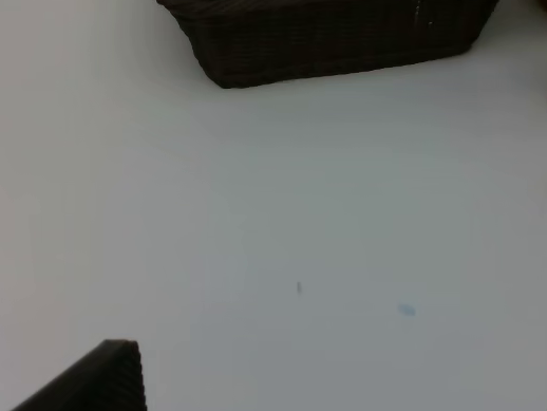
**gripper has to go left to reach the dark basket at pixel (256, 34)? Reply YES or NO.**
YES

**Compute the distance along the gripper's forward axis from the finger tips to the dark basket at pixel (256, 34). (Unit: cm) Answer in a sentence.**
Depth-wise, along the approach, the dark basket at pixel (256, 34) lies in front of the fingers by 39.8 cm.

